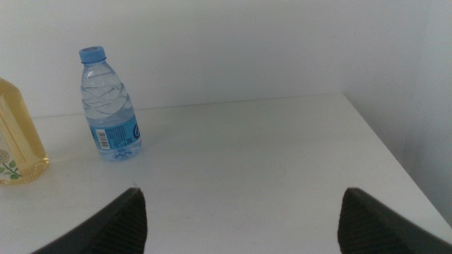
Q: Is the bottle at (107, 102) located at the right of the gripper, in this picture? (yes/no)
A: No.
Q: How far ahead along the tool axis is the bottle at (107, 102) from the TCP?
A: About 32 cm along the axis.
